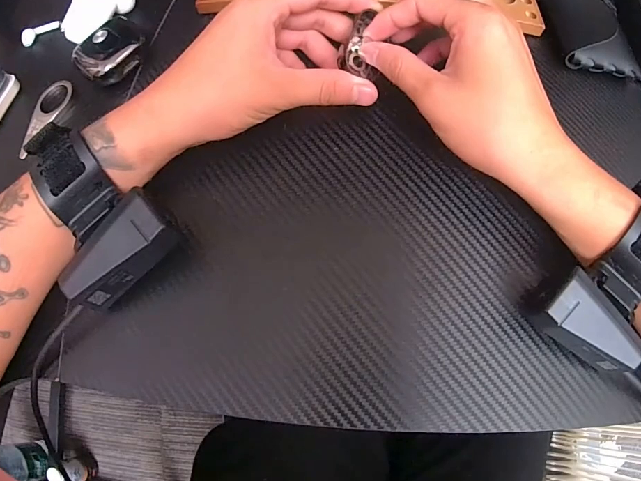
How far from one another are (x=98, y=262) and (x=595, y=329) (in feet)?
0.835

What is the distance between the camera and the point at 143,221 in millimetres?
200

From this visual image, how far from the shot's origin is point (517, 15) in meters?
0.283

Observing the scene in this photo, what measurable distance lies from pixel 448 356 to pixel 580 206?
11.2 centimetres

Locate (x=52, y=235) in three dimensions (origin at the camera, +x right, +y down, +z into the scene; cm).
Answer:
(-14.7, -0.5, 20.2)

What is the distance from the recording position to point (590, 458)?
0.809 m

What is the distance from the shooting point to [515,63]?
0.183 meters

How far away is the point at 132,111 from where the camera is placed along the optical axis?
208 mm

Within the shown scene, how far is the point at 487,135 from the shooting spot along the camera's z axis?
19.5 cm

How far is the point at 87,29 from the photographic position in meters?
0.291

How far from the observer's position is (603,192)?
0.179 meters

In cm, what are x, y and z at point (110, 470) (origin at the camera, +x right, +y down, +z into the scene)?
(-54.2, 55.5, 86.7)

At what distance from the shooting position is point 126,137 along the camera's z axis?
0.682 ft

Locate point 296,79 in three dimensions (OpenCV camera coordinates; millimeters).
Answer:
(-14, -86, 220)

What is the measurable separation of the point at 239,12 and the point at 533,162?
17.3 cm

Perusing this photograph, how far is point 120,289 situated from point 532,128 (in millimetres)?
230
